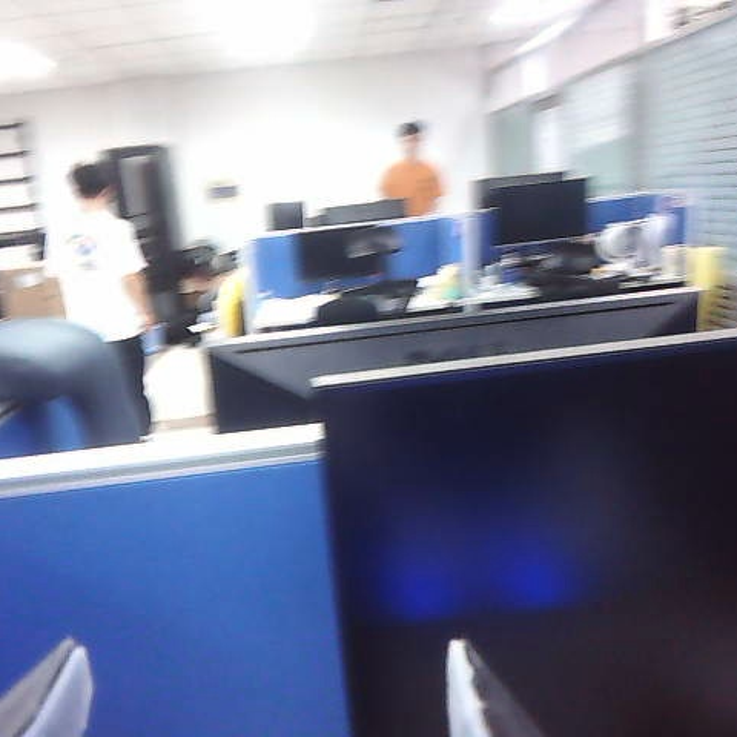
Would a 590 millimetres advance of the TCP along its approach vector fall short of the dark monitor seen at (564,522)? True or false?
False
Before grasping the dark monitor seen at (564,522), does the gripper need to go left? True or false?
False
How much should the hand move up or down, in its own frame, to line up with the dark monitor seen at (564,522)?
Down by 244 millimetres
